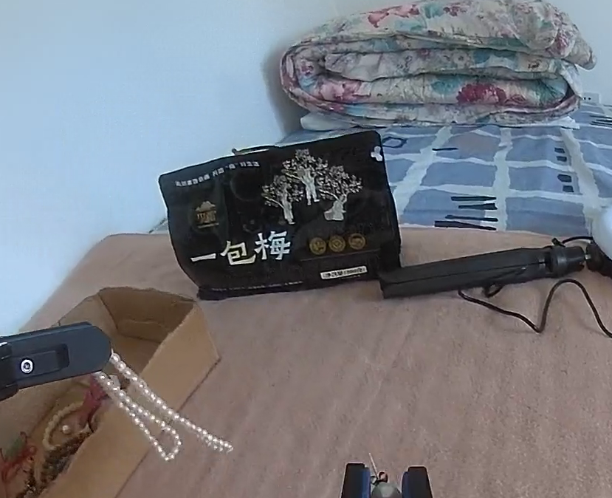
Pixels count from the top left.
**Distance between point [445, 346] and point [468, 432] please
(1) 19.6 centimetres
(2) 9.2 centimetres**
2

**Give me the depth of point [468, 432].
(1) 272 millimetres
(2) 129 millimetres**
1

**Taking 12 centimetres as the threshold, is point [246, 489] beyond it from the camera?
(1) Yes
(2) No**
1

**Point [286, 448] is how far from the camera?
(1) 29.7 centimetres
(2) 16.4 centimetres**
1

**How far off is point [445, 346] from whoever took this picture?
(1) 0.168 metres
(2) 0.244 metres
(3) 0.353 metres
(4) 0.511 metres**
3

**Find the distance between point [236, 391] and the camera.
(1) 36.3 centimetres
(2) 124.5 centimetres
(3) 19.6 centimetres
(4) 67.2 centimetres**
1

